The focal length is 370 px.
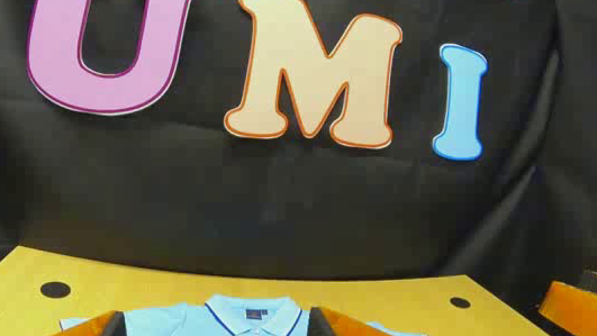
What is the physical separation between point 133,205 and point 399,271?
586mm

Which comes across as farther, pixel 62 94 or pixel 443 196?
pixel 443 196

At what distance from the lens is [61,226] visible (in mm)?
542

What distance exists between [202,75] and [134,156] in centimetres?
19.3

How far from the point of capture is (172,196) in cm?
58.9

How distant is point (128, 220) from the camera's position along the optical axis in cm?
57.7

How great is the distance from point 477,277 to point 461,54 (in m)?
0.640

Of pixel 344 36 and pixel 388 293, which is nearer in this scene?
pixel 344 36

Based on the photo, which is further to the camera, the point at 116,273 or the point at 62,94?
the point at 116,273

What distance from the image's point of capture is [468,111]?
0.730 meters

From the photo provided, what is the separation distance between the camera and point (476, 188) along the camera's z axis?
78.8cm

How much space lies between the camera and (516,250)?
0.885 meters

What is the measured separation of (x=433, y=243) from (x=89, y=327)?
789 millimetres

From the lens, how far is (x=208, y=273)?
64.6 cm

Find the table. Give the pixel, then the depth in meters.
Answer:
(20, 303), 0.386 meters

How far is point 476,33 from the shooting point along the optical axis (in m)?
0.710

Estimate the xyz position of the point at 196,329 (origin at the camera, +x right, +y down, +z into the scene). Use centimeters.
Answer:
(-14.0, 27.4, 46.8)

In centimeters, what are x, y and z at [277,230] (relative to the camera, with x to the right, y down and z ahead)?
(-3.7, 13.3, 66.2)
